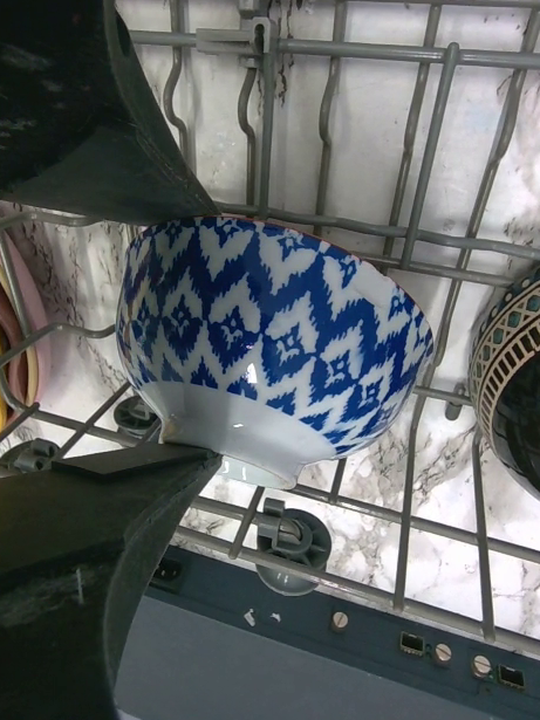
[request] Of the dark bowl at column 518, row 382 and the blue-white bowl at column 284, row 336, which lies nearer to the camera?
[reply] That would be the blue-white bowl.
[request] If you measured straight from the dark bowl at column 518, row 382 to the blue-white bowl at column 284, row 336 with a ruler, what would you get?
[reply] Just about 86 millimetres.
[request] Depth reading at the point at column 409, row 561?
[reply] Looks like 288 millimetres.
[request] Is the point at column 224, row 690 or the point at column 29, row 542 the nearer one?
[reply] That would be the point at column 29, row 542.
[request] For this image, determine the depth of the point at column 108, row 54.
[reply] About 63 millimetres.
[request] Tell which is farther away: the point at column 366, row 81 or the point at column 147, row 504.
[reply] It would be the point at column 366, row 81.
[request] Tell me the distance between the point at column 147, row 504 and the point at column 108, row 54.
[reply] They're about 79 millimetres apart.
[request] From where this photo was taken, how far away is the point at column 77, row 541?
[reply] The point at column 77, row 541 sits about 76 millimetres away.
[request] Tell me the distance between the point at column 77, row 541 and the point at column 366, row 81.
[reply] Somewhere around 164 millimetres.
